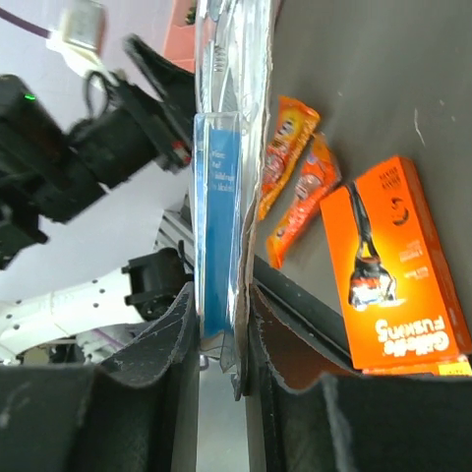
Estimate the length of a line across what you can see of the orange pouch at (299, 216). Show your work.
Physical size ≈ 14.5 cm
Edge pixels: (276, 267), (330, 152)
Size in the image = √((330 − 276)² + (267 − 152)²) = 127 px
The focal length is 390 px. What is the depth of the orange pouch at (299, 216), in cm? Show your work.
Depth = focal length × physical size ÷ size in the image = 390 × 14.5 ÷ 127 = 44.5 cm
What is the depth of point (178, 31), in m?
0.694
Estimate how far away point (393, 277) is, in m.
0.336
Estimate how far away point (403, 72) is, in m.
0.378
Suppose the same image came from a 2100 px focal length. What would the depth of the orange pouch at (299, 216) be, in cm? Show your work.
Depth = focal length × physical size ÷ size in the image = 2100 × 14.5 ÷ 127 = 239.8 cm
